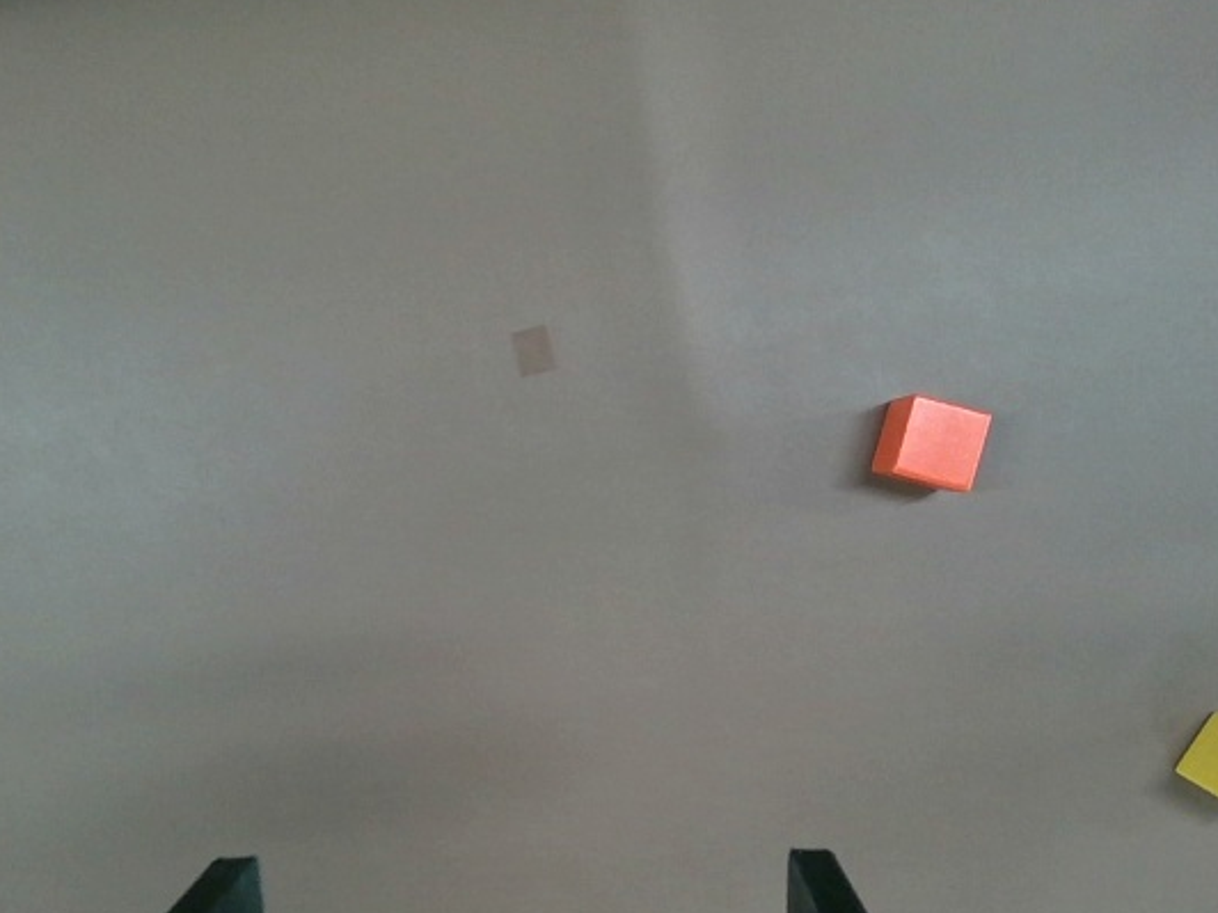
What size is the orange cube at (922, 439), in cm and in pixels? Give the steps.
Physical span ~ 6.0 cm
Endpoints: (883, 430), (981, 454)
Span in the image = sqrt((981 - 883)**2 + (454 - 430)**2) = 101 px
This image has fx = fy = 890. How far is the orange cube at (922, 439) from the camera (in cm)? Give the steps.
Distance = focal length * physical span / span in the image = 890 * 6.0 / 101 = 52.9 cm
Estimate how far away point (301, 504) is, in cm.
59.1
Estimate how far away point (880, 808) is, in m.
0.60
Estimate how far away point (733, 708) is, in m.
0.60
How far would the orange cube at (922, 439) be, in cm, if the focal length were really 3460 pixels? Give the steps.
Distance = focal length * physical span / span in the image = 3460 * 6.0 / 101 = 205.5 cm
